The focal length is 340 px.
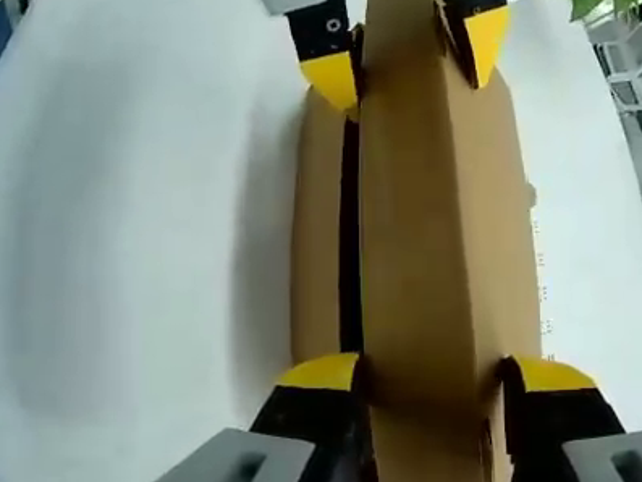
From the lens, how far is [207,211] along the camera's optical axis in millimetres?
230

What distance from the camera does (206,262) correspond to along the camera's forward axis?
8.80 inches

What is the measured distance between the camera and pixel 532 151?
0.386m

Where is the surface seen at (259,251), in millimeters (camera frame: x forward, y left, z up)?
(238, 44, -8)

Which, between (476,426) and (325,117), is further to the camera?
(325,117)

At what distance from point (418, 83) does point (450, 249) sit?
2.66 inches

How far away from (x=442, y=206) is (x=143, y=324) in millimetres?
198

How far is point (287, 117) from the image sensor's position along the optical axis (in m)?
0.263

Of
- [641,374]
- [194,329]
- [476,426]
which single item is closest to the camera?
[476,426]

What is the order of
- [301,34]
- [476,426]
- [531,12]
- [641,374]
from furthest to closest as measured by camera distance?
[531,12] → [641,374] → [301,34] → [476,426]

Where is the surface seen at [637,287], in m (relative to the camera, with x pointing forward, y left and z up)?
(0.477, -0.640, -0.123)

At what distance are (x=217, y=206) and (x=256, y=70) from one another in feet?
0.392

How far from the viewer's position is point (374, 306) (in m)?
0.115

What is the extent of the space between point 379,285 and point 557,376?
2.57 inches

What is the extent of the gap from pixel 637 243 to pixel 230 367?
2.656 feet

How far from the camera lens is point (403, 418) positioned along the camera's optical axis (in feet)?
0.332

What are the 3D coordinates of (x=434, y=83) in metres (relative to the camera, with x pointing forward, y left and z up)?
(0.114, -0.041, 0.060)

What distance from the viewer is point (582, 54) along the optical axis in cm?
60.9

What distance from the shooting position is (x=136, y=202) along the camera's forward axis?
21.1 cm

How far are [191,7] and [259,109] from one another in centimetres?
12.9

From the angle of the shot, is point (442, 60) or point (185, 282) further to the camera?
point (185, 282)

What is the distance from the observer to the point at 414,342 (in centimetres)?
10.3
